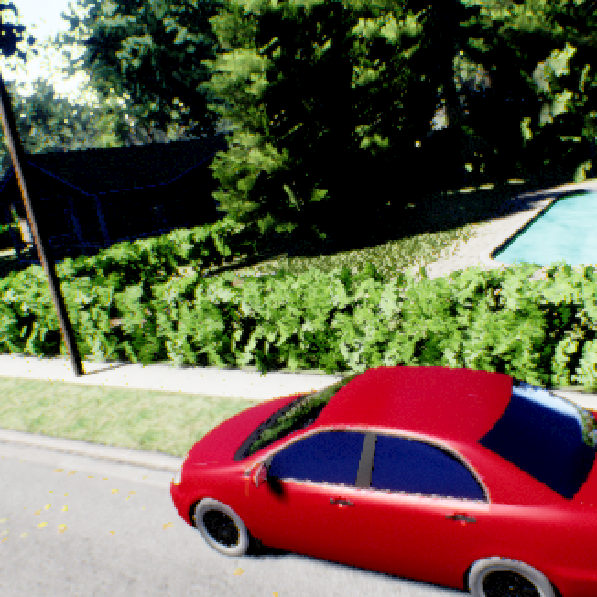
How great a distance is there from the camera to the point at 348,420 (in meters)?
5.28

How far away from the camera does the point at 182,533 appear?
6.81 meters

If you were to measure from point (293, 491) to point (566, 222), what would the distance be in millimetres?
31663

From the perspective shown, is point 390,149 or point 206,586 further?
point 390,149

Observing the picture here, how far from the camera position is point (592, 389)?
8.18m

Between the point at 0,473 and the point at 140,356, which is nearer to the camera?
the point at 0,473

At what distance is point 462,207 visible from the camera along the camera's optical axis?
3213 centimetres

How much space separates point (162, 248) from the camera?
2143cm

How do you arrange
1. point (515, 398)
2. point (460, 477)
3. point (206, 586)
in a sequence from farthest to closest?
point (206, 586) > point (515, 398) > point (460, 477)

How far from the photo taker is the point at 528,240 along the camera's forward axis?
24.6m

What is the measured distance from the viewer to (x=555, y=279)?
8699 millimetres

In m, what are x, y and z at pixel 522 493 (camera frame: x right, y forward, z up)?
(1.75, 4.35, -1.52)

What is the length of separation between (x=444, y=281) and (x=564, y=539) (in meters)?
5.12

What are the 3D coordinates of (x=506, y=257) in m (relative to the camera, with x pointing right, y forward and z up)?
(7.81, 21.22, 1.50)

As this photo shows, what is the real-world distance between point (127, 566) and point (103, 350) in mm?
9185

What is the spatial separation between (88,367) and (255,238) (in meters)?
13.7

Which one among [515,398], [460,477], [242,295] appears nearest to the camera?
[460,477]

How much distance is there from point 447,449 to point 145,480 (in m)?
4.99

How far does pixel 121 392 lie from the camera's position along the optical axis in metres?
11.5

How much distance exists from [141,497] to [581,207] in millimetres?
31803

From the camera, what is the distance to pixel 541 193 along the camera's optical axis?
33.3 meters

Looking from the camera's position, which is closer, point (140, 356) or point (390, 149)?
point (140, 356)

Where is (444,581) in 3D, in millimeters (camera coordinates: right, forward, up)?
(1274, 4905, -2461)
